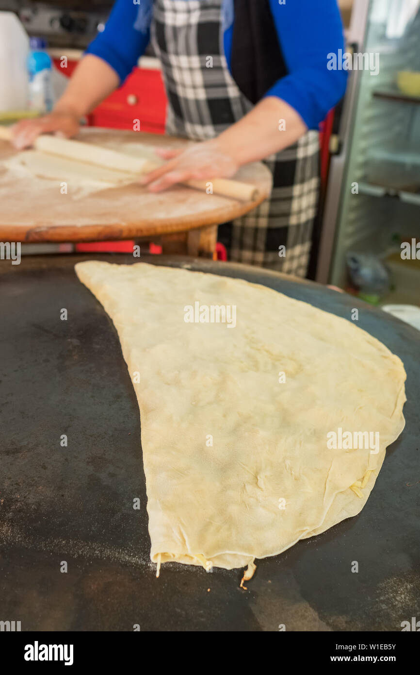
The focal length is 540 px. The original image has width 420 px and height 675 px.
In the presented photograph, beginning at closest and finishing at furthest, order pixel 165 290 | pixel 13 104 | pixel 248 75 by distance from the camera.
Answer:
pixel 165 290, pixel 248 75, pixel 13 104

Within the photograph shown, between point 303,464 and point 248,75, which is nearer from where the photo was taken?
point 303,464

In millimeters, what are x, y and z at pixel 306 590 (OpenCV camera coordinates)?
(103, 269, 580)

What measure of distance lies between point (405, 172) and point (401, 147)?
0.50 feet

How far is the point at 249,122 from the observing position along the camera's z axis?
1.47 meters

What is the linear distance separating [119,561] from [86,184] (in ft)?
3.55

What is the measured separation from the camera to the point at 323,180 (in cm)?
282

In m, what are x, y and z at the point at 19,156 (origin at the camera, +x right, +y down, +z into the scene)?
(-0.57, -0.54, 1.62)

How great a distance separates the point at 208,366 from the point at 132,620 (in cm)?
45

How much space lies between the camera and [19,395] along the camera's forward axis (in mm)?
837

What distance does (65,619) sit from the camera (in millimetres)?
536

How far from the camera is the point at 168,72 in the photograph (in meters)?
1.90

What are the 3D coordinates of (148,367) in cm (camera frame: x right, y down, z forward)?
(-10, 5, 91)

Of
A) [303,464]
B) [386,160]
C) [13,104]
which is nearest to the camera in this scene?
[303,464]

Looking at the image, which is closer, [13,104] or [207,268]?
[207,268]

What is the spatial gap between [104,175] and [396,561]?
1226mm

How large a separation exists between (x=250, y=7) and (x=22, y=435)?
4.56 feet

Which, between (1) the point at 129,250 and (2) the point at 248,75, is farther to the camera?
(1) the point at 129,250

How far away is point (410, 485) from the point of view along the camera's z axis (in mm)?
715

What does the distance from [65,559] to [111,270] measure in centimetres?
72

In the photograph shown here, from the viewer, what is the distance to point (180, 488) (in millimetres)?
693

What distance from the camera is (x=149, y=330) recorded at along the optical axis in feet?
3.34

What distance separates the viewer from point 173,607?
553mm
